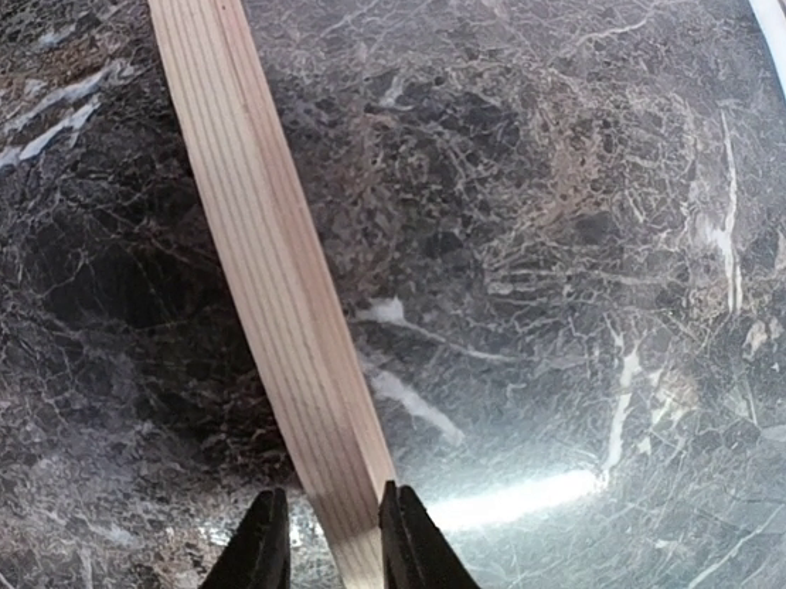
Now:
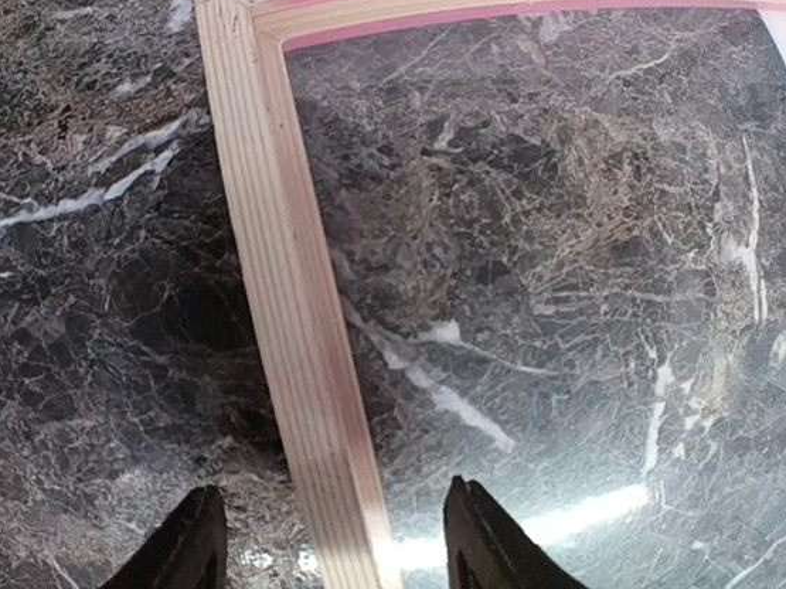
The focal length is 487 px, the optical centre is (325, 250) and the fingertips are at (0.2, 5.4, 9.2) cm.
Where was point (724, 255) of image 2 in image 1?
[698, 237]
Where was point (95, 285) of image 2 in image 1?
[8, 253]
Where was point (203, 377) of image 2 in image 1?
[119, 355]
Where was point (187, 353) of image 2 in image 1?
[103, 328]
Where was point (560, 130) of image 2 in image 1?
[523, 92]
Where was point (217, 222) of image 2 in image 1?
[136, 184]
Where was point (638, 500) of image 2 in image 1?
[599, 497]
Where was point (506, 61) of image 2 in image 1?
[465, 15]
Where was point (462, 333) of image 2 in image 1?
[406, 312]
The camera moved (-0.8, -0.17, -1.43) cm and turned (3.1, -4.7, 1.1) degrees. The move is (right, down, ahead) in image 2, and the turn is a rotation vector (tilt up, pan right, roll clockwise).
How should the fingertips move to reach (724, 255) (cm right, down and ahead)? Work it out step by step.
In image 1: (698, 237)
Lens distortion: too large to triangulate
Estimated depth ~ 13.0 cm
Right of the camera ~ 13.9 cm
Down from the camera ~ 0.2 cm
From the fingertips = (right, down, depth) - fingertips = (13.9, 0.2, 13.0) - (0.2, 5.4, 9.2) = (13.7, -5.2, 3.8) cm
Would the fingertips close on that exact spot? no
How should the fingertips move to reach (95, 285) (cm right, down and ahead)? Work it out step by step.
In image 1: (8, 253)
Lens distortion: too large to triangulate
Estimated depth ~ 13.3 cm
Right of the camera ~ -6.8 cm
Down from the camera ~ 1.0 cm
From the fingertips = (right, down, depth) - fingertips = (-6.8, 1.0, 13.3) - (0.2, 5.4, 9.2) = (-7.0, -4.4, 4.1) cm
Would the fingertips close on that exact spot? no
